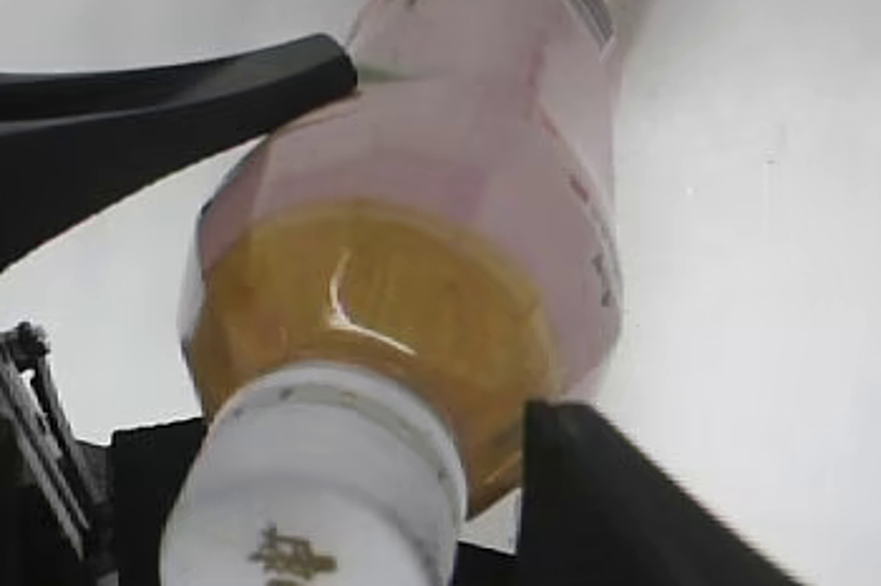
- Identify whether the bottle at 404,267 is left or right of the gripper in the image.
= right
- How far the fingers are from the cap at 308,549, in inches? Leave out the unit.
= 0.4
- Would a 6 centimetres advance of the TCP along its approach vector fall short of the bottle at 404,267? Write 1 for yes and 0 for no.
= 0
